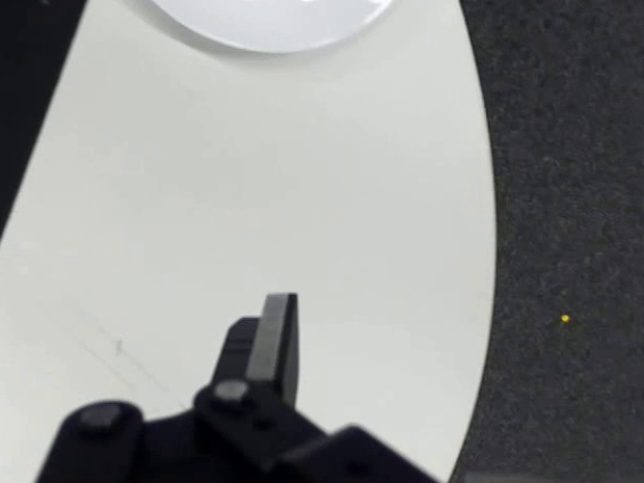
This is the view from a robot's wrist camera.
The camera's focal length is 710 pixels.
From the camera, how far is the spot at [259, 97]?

438 mm.

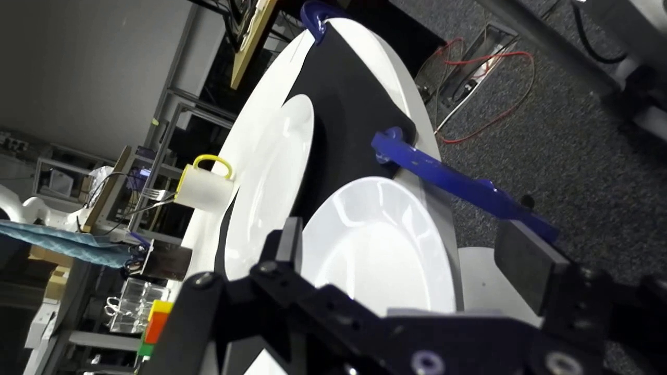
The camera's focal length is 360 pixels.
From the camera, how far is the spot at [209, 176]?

717 mm.

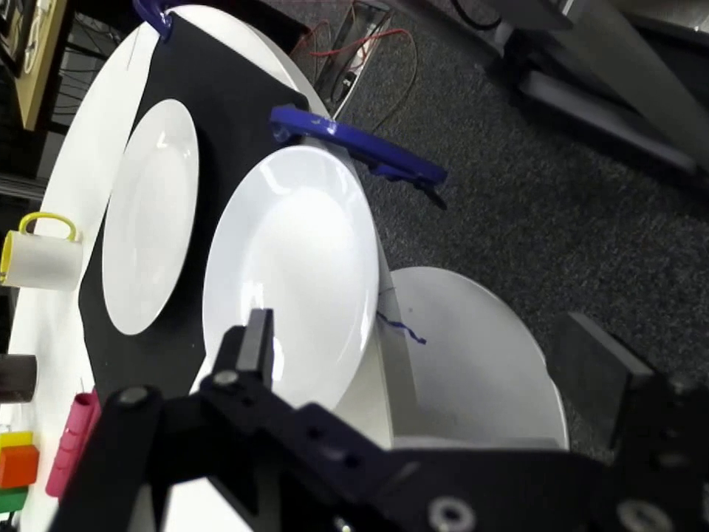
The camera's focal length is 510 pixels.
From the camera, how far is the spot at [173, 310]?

474 mm.

